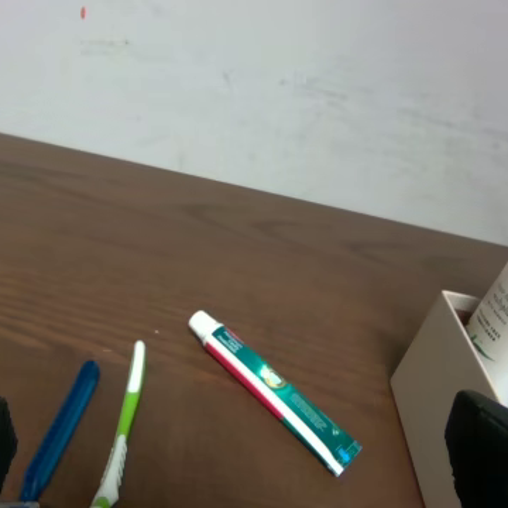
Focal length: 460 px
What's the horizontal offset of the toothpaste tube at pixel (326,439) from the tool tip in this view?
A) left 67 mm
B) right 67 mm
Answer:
B
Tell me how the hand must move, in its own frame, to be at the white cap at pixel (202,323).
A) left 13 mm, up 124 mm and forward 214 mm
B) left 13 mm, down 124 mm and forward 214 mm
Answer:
B
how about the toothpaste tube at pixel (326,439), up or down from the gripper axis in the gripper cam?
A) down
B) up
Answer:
A
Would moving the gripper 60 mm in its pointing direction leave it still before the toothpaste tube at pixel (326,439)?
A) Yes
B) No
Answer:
A
